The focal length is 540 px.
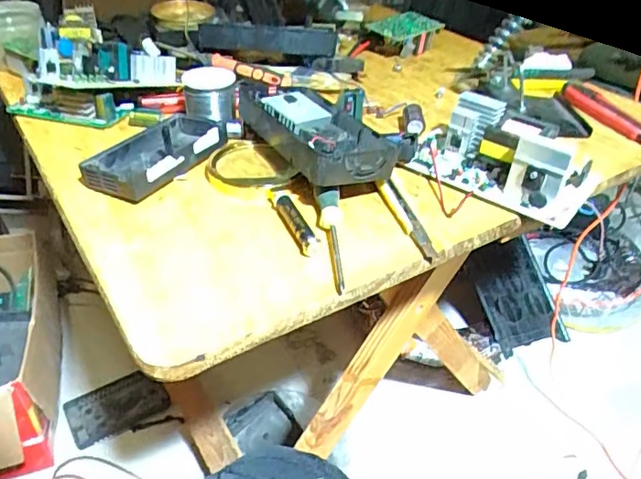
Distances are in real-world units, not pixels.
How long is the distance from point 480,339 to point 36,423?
2.414 feet

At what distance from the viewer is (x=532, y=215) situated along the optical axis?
0.45 meters

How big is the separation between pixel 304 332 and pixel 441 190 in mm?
611

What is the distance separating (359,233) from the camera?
17.21 inches

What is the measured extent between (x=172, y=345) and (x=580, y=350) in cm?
93.2

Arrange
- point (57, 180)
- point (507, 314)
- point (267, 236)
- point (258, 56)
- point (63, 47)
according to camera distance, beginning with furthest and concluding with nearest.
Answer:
point (507, 314)
point (258, 56)
point (63, 47)
point (57, 180)
point (267, 236)

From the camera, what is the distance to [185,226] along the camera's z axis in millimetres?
436

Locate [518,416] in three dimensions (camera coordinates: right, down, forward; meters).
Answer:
(0.340, 0.304, 0.917)

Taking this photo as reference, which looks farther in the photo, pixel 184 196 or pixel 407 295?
pixel 407 295

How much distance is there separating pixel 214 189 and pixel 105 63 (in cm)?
21.4

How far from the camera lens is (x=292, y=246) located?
0.40m

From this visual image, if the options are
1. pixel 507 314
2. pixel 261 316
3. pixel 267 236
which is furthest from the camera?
pixel 507 314

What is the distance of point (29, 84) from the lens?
1.872 ft

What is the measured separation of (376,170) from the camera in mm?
441

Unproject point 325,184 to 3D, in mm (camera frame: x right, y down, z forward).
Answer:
(4, -45, 430)

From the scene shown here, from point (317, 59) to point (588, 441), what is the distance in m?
0.74

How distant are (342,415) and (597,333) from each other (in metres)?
0.68

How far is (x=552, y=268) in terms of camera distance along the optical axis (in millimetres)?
1218

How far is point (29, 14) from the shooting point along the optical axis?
0.63 meters

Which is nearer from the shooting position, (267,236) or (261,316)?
(261,316)

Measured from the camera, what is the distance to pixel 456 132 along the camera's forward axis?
50.8 centimetres

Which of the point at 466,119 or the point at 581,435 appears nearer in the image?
the point at 466,119

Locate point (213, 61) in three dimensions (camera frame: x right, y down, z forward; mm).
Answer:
(-121, -203, 609)
